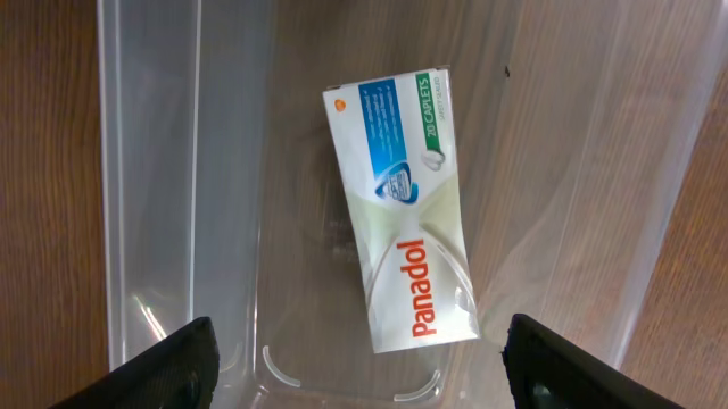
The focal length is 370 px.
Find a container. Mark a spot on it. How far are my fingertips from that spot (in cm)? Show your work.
Where the fingertips would meet: pixel (361, 335), depth ≈ 9.5 cm
Container: pixel (582, 75), depth ≈ 17.3 cm
Ahead = object depth - fingertip depth = 17.3 - 9.5 = 7.8 cm
Right of the fingertips ≈ 10.4 cm
Down from the fingertips ≈ -9.5 cm
Distance = √(ahead² + right² + down²) = √(7.8² + 10.4² + (-9.5)²) = 16.1 cm
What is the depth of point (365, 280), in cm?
16.1
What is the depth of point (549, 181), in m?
0.185
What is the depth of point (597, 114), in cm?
17.6
